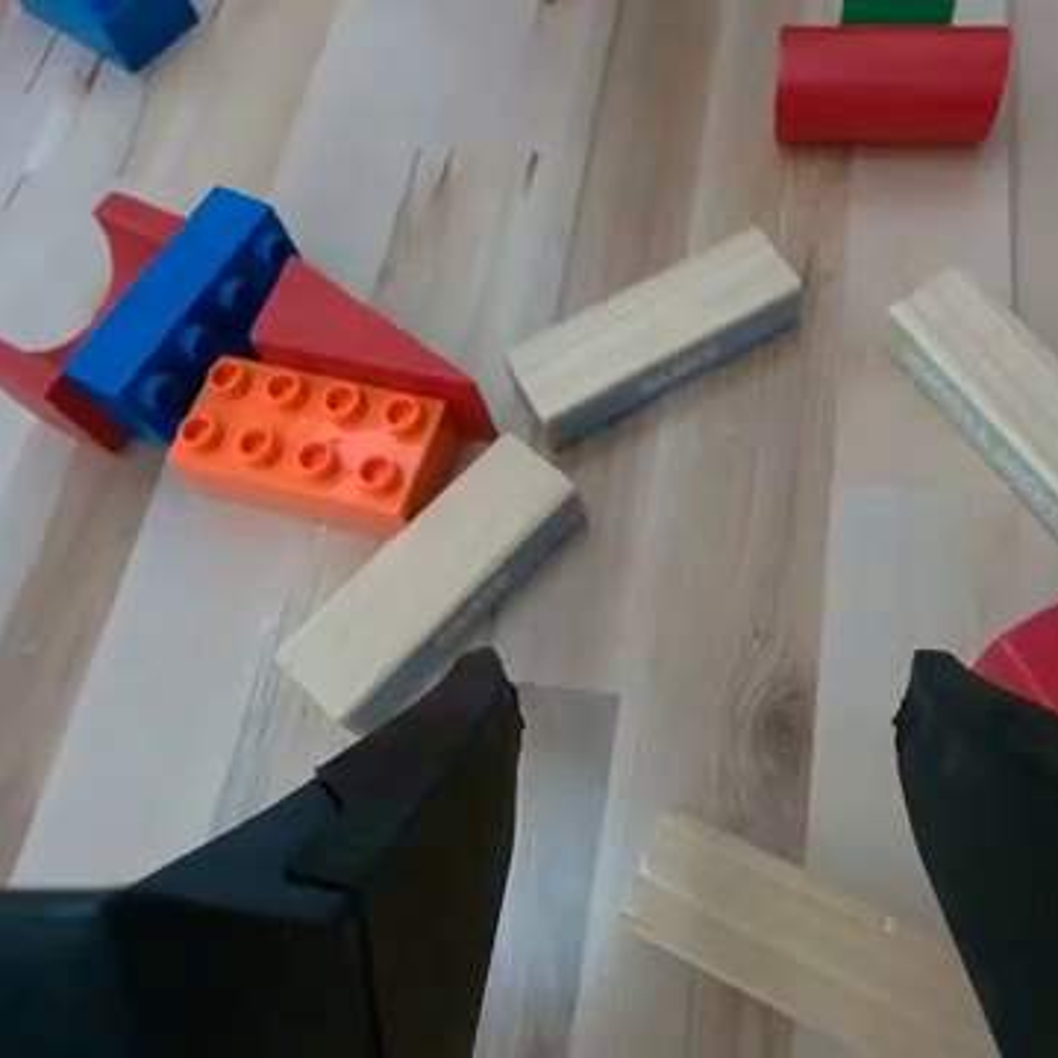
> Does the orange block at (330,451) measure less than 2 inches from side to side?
Yep
